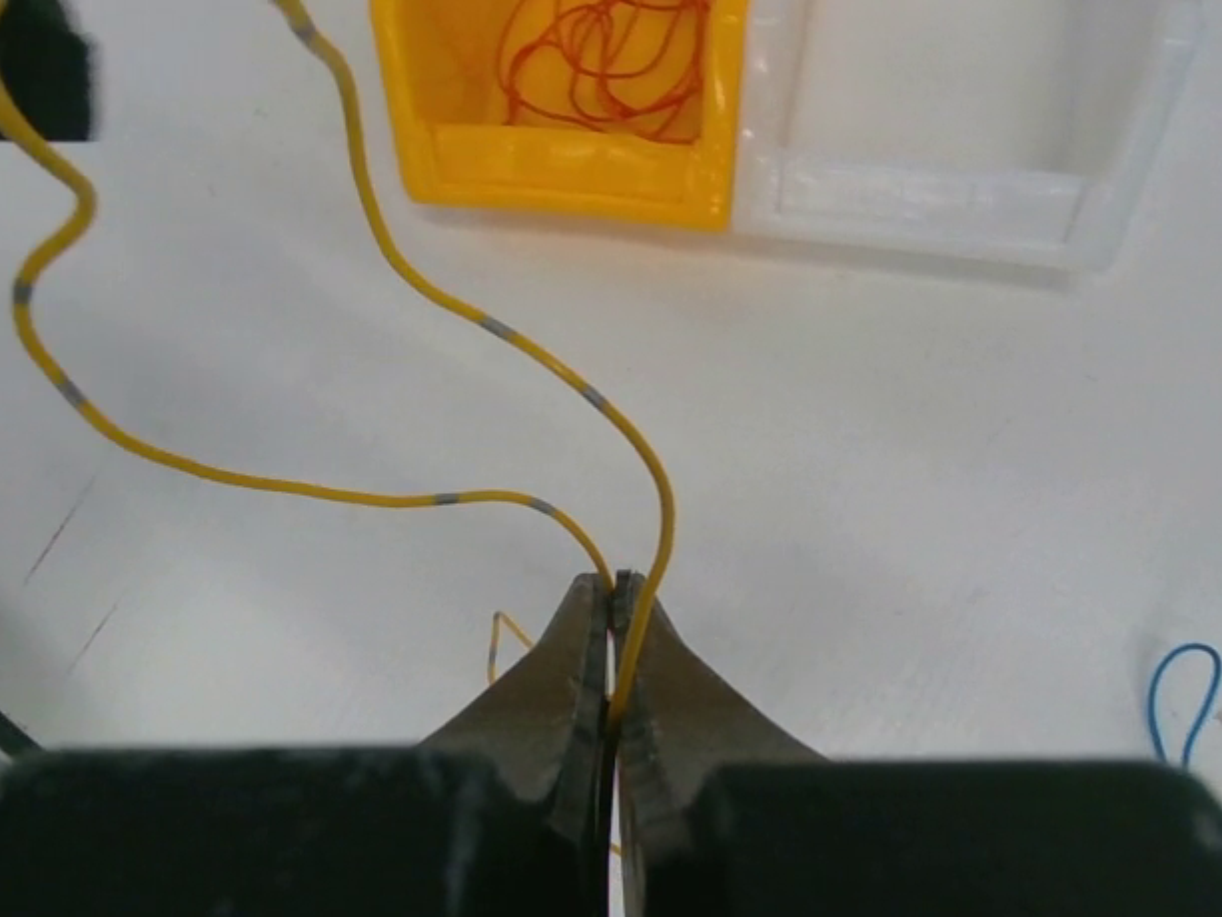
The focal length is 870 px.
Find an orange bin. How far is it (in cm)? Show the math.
Location: (510, 144)
Edge pixels: (392, 114), (737, 114)
Size in the image = 737 - 392 = 345 px
Actual size: about 11.7 cm
Depth = focal length * actual size / size in the image = 870 * 11.7 / 345 = 29.5 cm
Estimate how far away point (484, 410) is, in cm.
32.8
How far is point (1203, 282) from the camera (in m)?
0.29
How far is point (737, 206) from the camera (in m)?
0.29
